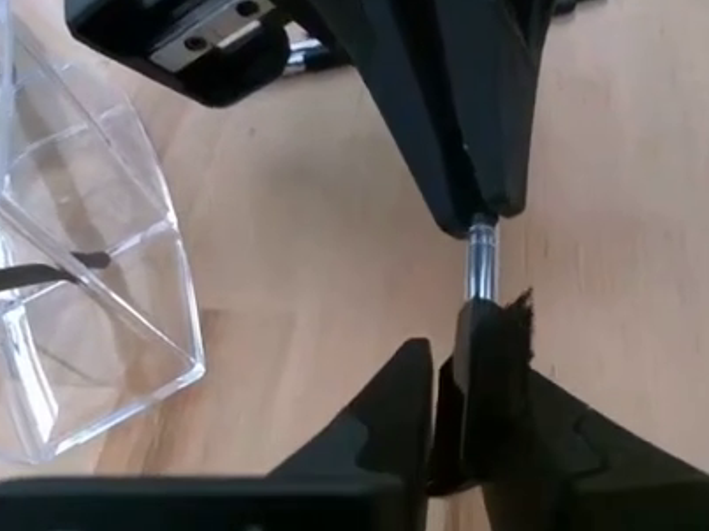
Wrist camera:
**Question:** In the image from the wrist camera, what shift lines the gripper up on the brush at pixel 481,269? Give it in inches. Reply in plain English.
**Answer:** Aiming the tool tip at the brush at pixel 481,269 without moving forward requires 0.2 inches right and 0.8 inches up.

**Question:** How far away from the viewer does the brush at pixel 481,269 sit? Give it in inches. Reply in plain English.
**Answer:** The camera depth at the brush at pixel 481,269 is 4.1 inches.

